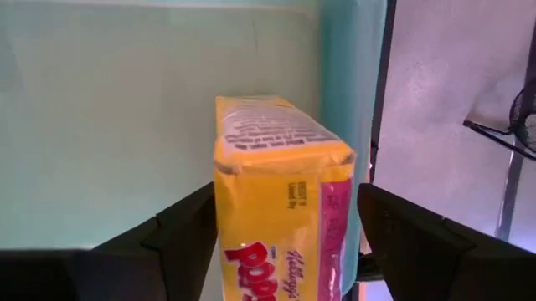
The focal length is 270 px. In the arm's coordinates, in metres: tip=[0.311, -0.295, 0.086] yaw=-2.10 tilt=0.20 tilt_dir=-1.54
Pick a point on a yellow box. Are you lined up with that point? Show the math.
Yellow box: at (280, 196)
Where the gripper would land: (293, 195)
Error right in the picture ≈ -0.013 m
Error up in the picture ≈ 0.014 m
Picture right, in the arm's axes = (cos(yaw), sin(yaw)) = (cos(-2.10), sin(-2.10)) = (-0.505, -0.863)
Picture up, in the arm's axes = (-sin(yaw), cos(yaw)) = (0.863, -0.505)
Move = error right * picture right + error up * picture up = -0.013 * (-0.505, -0.863) + 0.014 * (0.863, -0.505) = (0.019, 0.004) m
Target = tip + move = (0.311, -0.295) + (0.019, 0.004) = (0.330, -0.291) m
Length of the move = sqrt(0.019^2 + 0.004^2) = 0.019 m
Lined up (within 0.02 m)? 0.019 < 0.02, so yes
